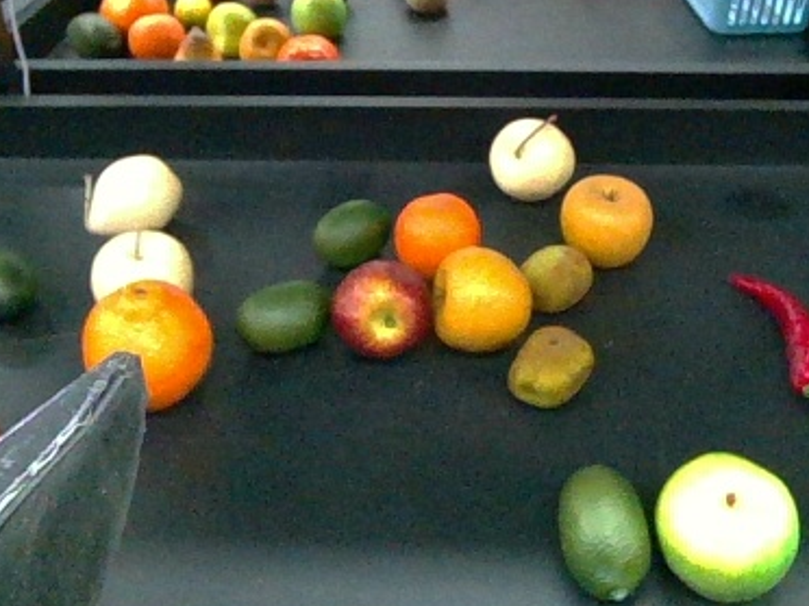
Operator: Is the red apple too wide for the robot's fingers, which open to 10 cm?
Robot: No
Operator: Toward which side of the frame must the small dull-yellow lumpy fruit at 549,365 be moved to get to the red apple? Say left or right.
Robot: Left
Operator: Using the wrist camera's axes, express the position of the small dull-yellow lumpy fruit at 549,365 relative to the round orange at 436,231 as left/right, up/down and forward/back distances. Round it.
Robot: Right by 9 cm / down by 10 cm / back by 12 cm
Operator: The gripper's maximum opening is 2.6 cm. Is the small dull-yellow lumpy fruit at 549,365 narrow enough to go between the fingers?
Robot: No
